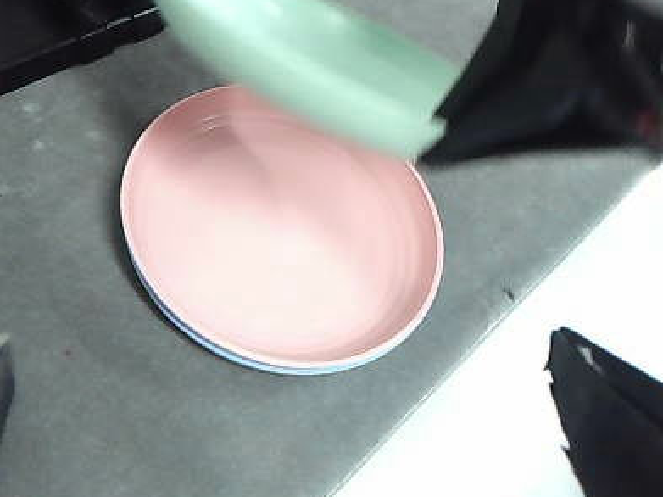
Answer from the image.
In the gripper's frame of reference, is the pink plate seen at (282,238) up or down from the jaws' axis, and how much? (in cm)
You'd move 14 cm down.

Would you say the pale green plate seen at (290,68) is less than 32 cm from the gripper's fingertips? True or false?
true

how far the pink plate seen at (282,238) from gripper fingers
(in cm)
About 36 cm straight-line.

